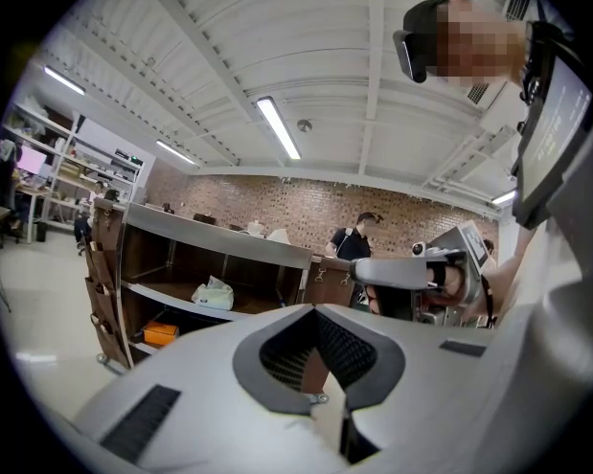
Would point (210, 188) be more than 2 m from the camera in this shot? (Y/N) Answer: Y.
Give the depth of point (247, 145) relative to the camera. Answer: 3.35 m.
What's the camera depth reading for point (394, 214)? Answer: 2.86 m.
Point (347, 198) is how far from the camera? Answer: 3.20 m.
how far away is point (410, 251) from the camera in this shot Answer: 2.64 m.
